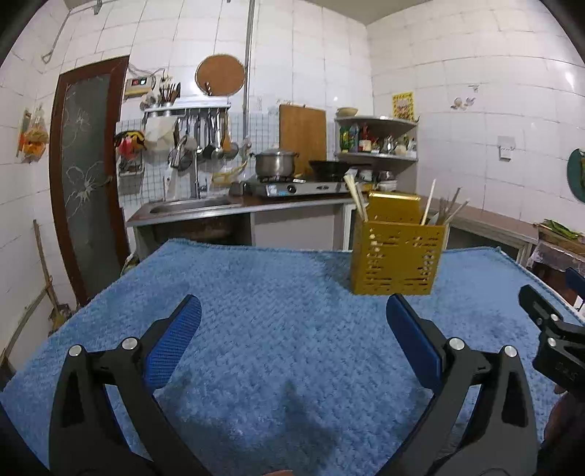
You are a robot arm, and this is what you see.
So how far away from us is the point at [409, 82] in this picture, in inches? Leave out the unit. 60.4
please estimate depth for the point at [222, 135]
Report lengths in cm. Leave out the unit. 139.2
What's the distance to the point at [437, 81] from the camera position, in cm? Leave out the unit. 129.0
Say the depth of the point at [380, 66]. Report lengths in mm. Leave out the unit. 1753
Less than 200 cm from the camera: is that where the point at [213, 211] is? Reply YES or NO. YES
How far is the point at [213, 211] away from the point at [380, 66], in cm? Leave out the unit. 222.6
